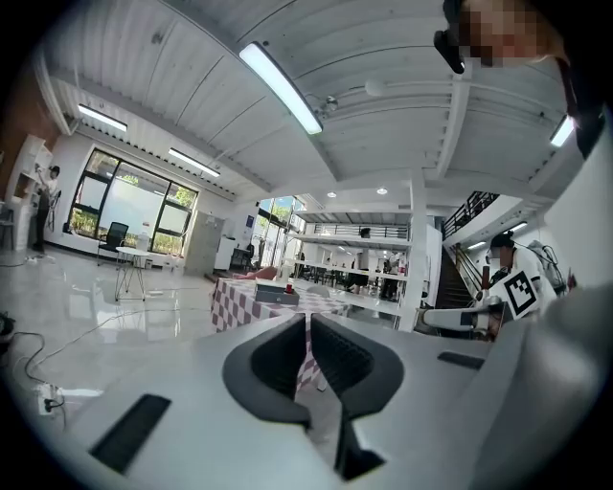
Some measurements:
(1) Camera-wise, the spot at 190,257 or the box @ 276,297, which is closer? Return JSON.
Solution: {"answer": "box @ 276,297"}
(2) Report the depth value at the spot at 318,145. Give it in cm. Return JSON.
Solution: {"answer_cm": 202.5}
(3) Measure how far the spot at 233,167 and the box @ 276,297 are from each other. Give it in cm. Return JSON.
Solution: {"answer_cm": 325.2}
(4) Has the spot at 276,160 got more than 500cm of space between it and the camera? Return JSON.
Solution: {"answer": false}
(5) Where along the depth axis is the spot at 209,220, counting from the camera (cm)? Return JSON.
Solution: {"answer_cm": 382.2}
